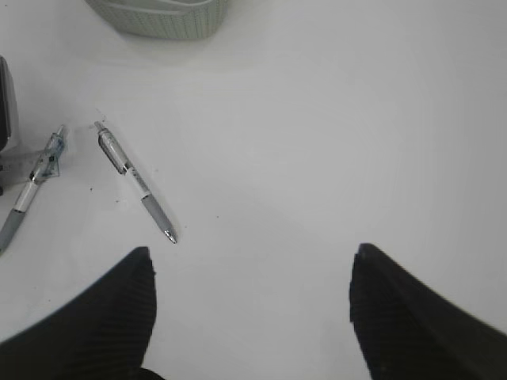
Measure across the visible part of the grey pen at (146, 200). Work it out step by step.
Actual span ≈ 15.1 cm
Edges: (95, 123), (175, 243)
Span in pixels = √((175 − 95)² + (243 − 123)²) = 144 px
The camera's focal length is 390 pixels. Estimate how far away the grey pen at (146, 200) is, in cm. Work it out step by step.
Depth = focal length × actual span / span in pixels = 390 × 15.1 / 144 = 40.9 cm
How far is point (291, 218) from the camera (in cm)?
40.5
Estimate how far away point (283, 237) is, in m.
0.40
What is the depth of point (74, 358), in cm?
6.9
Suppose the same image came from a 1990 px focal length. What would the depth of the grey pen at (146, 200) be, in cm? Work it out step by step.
Depth = focal length × actual span / span in pixels = 1990 × 15.1 / 144 = 208.7 cm
